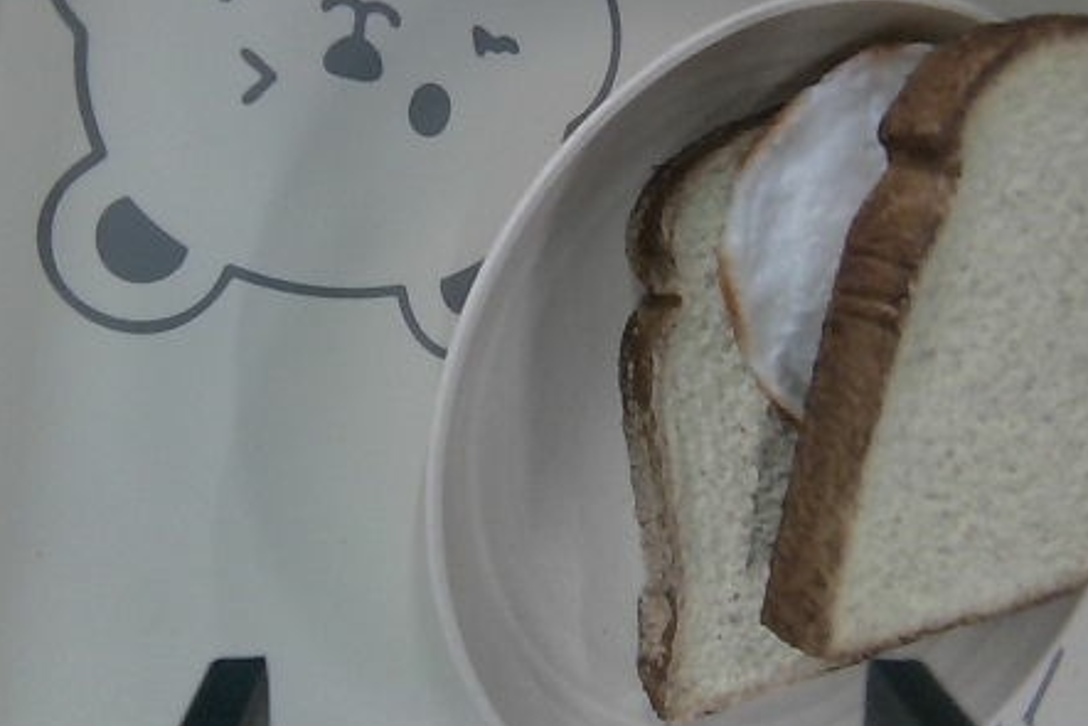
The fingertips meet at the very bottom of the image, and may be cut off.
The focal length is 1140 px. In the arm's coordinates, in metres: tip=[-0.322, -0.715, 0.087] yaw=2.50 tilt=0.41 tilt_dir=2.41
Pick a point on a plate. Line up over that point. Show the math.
Plate: at (532, 540)
Where the gripper would land: (365, 510)
Gap right in the picture ≈ 0.040 m
Gap up in the picture ≈ -0.014 m
Picture right, in the arm's axes = (cos(yaw), sin(yaw)) = (cos(2.50), sin(2.50)) = (-0.801, 0.598)
Picture up, in the arm's axes = (-sin(yaw), cos(yaw)) = (-0.598, -0.801)
Move = gap right * picture right + gap up * picture up = 0.040 * (-0.801, 0.598) + (-0.014) * (-0.598, -0.801) = (-0.024, 0.035) m
Target = tip + move = (-0.322, -0.715) + (-0.024, 0.035) = (-0.346, -0.680) m
Length of the move = sqrt((-0.024)^2 + 0.035^2) = 0.042 m
Lined up already (within 0.02 m)? 0.042 >= 0.02, so no
